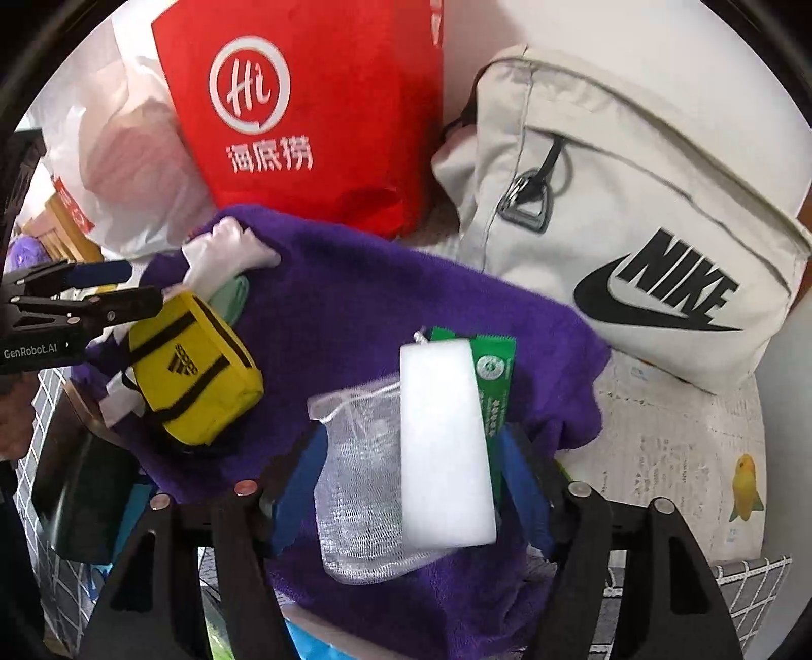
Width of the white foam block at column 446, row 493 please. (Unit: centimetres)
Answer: Approximately 3 centimetres.
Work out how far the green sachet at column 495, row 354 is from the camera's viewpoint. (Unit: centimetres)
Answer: Maybe 19 centimetres.
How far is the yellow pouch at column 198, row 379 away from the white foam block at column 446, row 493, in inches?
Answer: Approximately 6 inches.
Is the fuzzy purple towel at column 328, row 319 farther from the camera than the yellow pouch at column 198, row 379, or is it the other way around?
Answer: The fuzzy purple towel is further.
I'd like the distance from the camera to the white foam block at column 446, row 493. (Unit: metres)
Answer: I'd estimate 0.11 metres.
